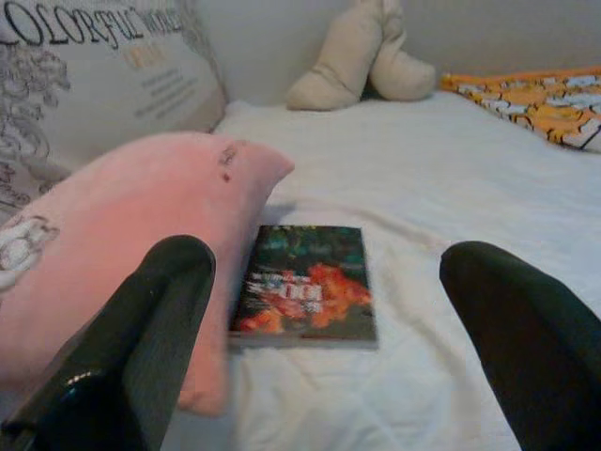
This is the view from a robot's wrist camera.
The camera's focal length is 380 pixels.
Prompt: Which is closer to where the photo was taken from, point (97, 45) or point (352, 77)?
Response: point (97, 45)

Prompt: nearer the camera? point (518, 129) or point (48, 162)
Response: point (48, 162)

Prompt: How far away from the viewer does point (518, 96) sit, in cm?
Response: 113.3cm

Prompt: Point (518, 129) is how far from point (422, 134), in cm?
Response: 22.4cm

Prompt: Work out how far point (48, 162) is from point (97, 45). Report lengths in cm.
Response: 28.0cm

